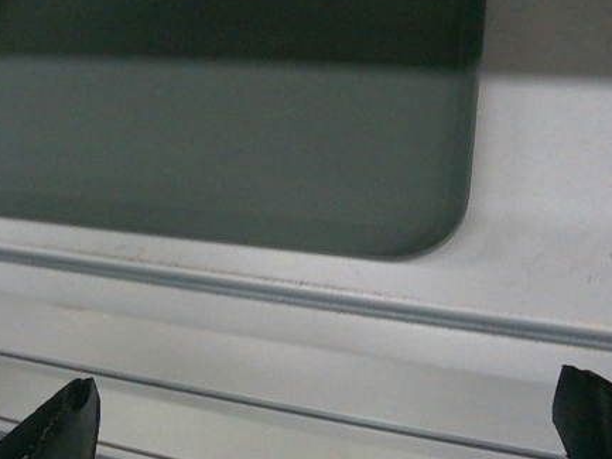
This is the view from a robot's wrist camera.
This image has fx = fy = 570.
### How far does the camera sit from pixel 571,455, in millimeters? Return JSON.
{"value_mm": 97}

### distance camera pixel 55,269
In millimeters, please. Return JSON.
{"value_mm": 281}

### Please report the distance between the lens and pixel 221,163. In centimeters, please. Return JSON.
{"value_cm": 29.4}

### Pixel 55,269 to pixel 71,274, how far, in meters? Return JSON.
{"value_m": 0.011}

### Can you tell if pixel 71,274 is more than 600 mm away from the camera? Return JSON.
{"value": false}

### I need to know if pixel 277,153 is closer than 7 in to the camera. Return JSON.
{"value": false}

